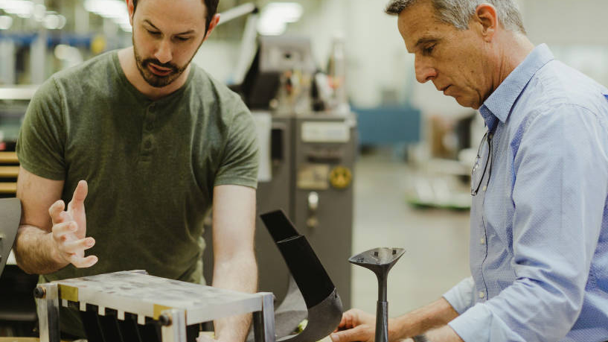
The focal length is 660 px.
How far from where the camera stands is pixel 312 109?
3795mm

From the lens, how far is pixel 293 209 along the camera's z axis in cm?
354

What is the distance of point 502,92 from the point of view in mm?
1137

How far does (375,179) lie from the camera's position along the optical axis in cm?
1126

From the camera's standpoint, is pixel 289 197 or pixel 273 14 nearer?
pixel 289 197

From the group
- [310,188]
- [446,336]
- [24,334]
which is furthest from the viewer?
[310,188]

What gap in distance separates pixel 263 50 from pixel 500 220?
2620 mm

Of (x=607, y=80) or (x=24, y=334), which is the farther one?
(x=607, y=80)

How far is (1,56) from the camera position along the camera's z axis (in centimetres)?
1011

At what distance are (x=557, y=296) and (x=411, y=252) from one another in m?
5.15

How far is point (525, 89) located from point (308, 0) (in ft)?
51.6

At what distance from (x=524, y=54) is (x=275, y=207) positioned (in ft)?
8.01

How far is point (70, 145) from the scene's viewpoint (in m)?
1.53

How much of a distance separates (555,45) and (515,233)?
1143cm

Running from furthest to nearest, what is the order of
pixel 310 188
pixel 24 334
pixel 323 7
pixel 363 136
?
pixel 323 7
pixel 363 136
pixel 310 188
pixel 24 334

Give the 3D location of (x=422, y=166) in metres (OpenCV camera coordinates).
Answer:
(2.16, -0.08, 11.89)

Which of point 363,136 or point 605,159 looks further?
point 363,136

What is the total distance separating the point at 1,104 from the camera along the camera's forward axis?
4.06 meters

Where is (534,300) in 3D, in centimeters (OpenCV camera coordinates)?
(33, 19, 93)

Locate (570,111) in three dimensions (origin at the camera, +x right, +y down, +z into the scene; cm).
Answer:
(41, -9, 99)

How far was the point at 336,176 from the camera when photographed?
138 inches

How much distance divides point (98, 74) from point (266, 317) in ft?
2.82

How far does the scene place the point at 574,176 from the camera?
94cm
